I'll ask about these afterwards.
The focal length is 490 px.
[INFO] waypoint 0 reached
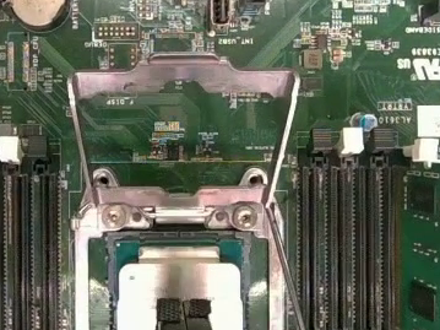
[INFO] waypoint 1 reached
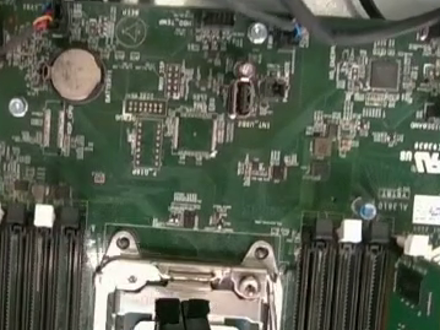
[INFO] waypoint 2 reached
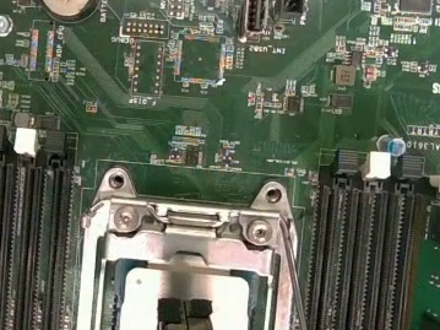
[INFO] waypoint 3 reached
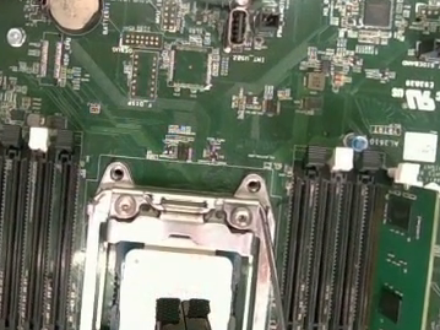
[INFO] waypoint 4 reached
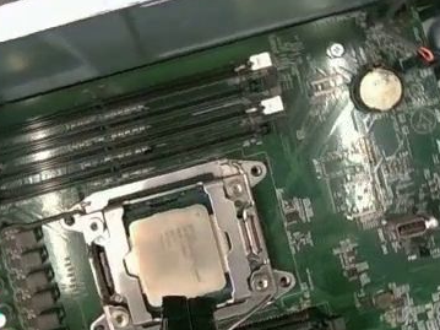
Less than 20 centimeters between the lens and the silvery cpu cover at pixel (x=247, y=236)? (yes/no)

No

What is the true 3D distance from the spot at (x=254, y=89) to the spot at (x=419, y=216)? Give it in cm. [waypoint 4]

9.9 centimeters

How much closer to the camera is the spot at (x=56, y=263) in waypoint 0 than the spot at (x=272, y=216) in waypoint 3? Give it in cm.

3.1 centimeters

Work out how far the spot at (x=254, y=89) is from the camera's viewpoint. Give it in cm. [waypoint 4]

22.5 centimeters

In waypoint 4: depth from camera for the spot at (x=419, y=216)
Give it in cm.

24.3 centimeters

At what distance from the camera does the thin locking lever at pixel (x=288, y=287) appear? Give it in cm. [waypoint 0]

18.3 centimeters

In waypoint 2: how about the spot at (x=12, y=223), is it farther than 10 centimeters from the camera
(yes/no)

Yes

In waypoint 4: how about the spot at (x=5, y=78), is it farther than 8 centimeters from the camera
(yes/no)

Yes

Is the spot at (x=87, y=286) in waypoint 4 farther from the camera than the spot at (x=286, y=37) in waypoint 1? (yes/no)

Yes

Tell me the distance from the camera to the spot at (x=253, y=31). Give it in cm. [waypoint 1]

19.2 centimeters

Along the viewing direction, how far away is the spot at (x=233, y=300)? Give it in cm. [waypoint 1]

19.8 centimeters

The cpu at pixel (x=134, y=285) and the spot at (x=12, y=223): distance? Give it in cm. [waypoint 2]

4.9 centimeters

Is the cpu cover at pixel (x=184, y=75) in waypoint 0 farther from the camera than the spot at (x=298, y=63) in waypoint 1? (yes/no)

No

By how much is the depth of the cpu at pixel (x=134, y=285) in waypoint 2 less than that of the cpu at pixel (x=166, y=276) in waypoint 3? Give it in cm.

2.6 centimeters

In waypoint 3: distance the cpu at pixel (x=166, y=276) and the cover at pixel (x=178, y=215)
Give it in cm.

2.4 centimeters

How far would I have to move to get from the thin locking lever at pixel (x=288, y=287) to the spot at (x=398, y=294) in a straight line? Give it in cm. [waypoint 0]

3.8 centimeters

